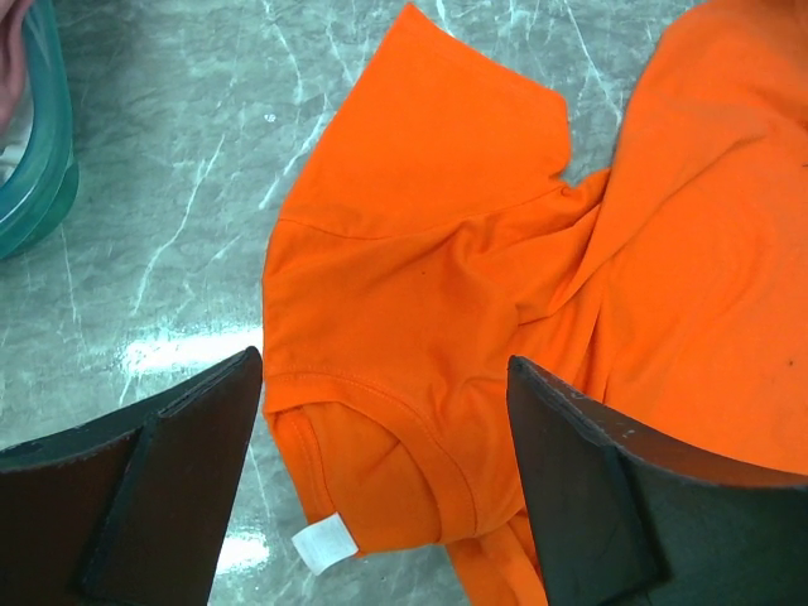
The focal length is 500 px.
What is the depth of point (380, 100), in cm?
35.6
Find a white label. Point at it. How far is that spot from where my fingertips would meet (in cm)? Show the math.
Where the fingertips would meet: at (382, 365), depth ≈ 14.9 cm
White label: at (323, 543), depth ≈ 27.6 cm
Ahead = object depth - fingertip depth = 27.6 - 14.9 = 12.7 cm
Right of the fingertips ≈ -3.8 cm
Down from the fingertips ≈ 11.6 cm
Distance = √(ahead² + right² + down²) = √(12.7² + (-3.8)² + 11.6²) = 17.6 cm
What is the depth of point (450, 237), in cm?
34.3
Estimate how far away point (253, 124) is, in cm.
34.0
